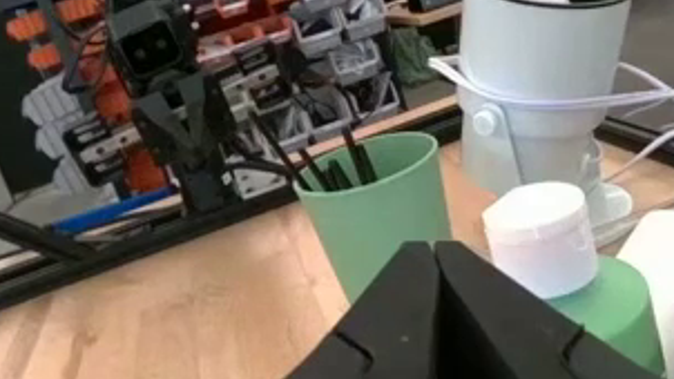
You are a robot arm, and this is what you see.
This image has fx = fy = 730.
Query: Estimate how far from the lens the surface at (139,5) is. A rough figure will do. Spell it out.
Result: Five hundred eighty-five millimetres.
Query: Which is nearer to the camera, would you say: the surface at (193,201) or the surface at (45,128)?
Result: The surface at (193,201).
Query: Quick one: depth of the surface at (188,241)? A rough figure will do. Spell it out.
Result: Seven hundred fifty-seven millimetres.
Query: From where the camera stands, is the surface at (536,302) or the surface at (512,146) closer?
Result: The surface at (536,302).
